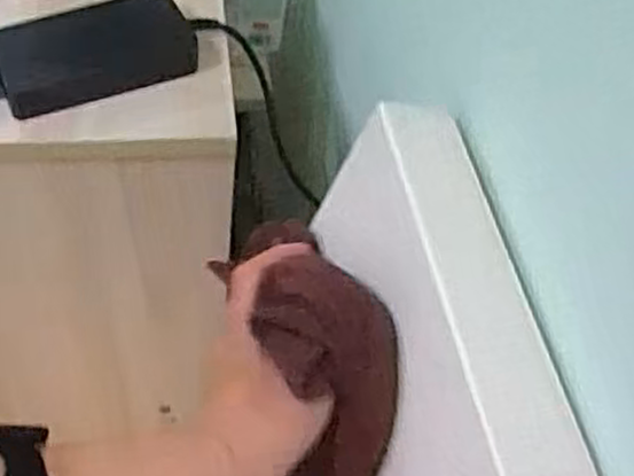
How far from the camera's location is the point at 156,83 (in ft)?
1.780

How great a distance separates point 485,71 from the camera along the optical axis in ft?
3.231

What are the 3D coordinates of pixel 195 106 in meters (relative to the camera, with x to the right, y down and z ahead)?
(-0.076, -0.083, 0.531)

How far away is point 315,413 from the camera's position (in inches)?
15.72

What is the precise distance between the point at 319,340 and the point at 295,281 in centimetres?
3.3

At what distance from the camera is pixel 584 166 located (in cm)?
98.7

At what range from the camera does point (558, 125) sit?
976 mm

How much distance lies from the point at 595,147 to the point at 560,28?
0.132 m

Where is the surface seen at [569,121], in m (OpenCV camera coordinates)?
(0.247, -0.125, 0.978)

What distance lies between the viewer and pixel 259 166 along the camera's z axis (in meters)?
0.874

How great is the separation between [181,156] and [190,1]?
0.157 metres

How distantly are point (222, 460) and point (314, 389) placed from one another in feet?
0.182

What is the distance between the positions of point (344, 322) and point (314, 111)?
1.838ft

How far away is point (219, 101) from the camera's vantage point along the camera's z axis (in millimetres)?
536

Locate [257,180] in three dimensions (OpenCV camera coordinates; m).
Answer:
(-0.063, -0.058, 0.882)

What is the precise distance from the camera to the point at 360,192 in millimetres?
504

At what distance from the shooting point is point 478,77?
98.2 centimetres
